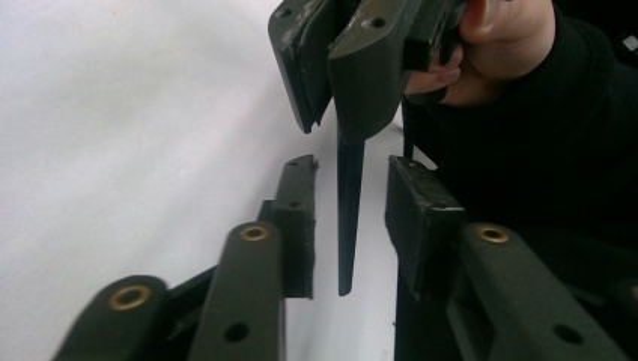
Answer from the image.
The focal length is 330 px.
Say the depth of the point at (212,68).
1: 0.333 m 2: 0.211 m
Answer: 2
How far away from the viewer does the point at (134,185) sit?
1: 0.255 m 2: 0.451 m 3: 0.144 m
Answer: 3
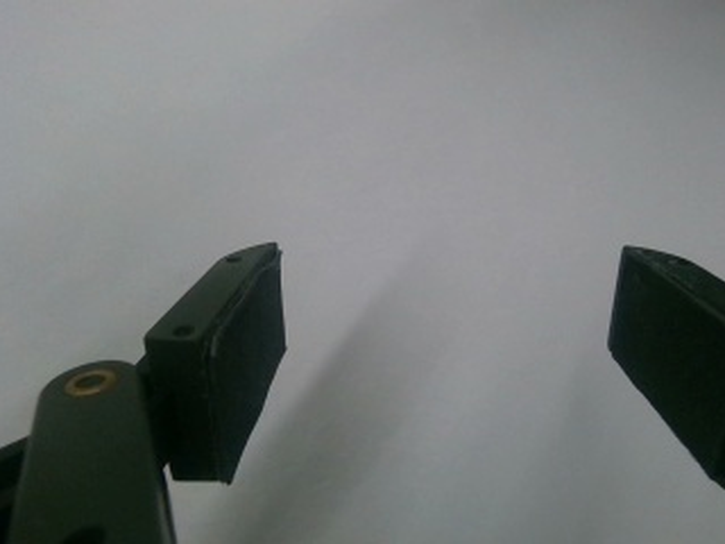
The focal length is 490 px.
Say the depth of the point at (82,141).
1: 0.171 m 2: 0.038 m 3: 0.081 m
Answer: 1
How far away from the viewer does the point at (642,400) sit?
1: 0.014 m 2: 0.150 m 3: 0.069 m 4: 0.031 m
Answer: 2
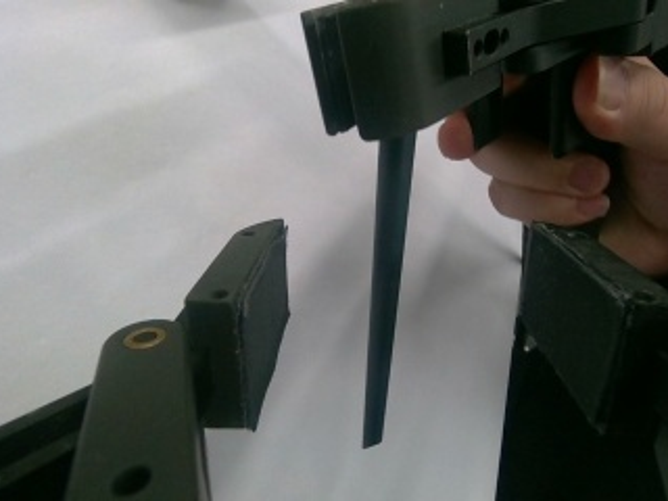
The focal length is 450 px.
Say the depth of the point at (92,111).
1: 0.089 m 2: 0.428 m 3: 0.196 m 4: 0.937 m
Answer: 3
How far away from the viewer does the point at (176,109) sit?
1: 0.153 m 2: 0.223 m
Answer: 2
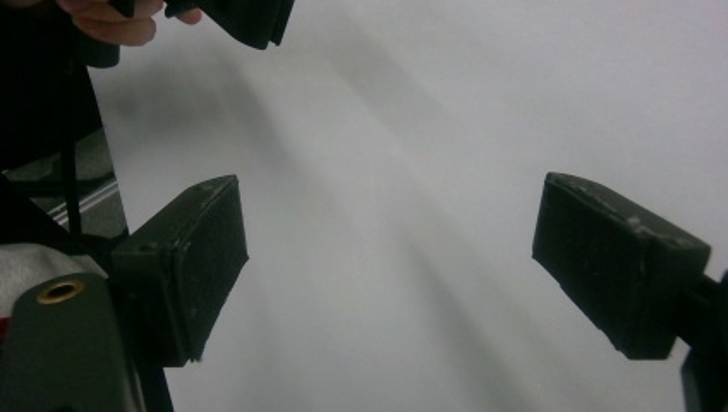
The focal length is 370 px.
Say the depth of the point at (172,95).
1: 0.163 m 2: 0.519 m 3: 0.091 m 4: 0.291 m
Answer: 4
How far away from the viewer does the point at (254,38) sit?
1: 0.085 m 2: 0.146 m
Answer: 2
